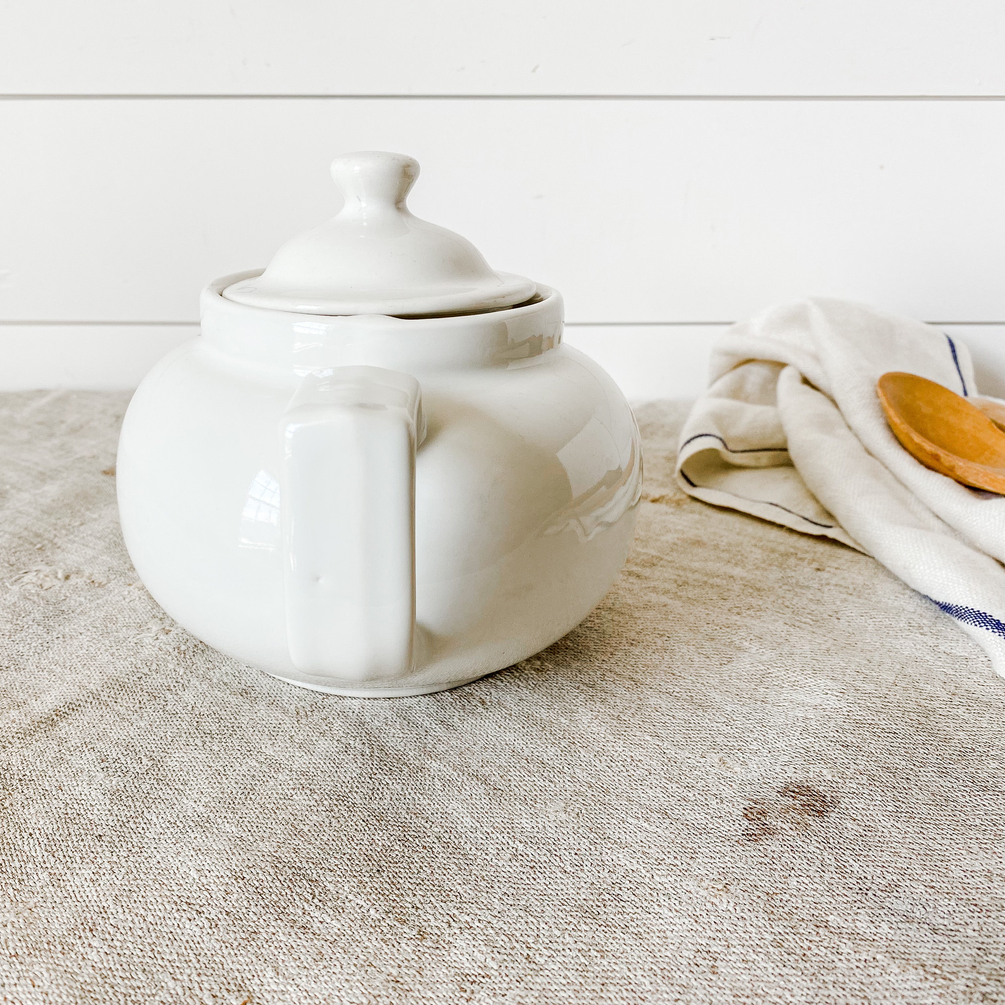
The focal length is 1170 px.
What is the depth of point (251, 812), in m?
0.333
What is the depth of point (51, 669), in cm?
40.3
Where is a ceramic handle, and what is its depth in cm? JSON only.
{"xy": [351, 521], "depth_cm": 30.3}
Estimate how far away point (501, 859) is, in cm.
31.7
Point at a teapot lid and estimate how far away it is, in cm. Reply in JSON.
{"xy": [379, 255], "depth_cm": 36.4}
